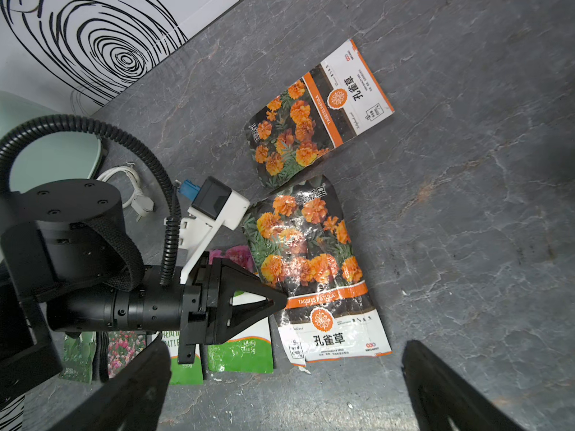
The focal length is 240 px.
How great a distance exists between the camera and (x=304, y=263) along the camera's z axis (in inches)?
10.31

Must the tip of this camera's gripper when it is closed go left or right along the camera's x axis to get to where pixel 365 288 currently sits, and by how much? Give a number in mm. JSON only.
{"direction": "right", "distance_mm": 77}

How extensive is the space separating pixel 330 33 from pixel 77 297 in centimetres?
38.0

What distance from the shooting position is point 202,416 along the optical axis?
317 mm

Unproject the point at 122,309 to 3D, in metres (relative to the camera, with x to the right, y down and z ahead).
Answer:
(-0.138, 0.073, 0.203)

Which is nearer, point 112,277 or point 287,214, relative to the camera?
point 112,277

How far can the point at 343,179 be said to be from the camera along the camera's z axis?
277 mm

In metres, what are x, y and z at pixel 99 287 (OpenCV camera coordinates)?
(-0.156, 0.055, 0.201)

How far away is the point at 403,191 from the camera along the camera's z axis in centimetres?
24.5

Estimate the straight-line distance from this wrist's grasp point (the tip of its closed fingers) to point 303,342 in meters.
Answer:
0.189

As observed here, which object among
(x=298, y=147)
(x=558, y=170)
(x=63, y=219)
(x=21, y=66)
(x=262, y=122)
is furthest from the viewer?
(x=21, y=66)

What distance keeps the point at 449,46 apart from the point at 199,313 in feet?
1.115

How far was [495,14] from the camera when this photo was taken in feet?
0.755

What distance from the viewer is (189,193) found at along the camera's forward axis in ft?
0.722

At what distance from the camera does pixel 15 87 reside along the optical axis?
0.548 metres

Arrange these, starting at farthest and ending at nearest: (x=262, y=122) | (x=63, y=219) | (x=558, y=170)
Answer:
(x=262, y=122) > (x=558, y=170) > (x=63, y=219)

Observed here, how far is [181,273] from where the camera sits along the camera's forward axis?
21.2cm

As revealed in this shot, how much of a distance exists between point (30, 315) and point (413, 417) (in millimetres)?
308

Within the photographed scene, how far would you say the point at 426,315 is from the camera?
0.221 meters

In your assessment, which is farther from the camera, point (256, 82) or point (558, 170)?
point (256, 82)

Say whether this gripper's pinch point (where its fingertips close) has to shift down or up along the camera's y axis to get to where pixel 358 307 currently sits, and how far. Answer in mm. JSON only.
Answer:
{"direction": "down", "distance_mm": 35}

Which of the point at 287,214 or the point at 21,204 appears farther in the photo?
the point at 287,214

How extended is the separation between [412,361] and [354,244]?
0.174 metres

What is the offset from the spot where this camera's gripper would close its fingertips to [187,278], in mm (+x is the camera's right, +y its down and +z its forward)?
(-87, 0, 113)

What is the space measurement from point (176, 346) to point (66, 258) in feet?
0.775

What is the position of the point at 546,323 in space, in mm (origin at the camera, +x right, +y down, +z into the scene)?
(199, 78, 185)
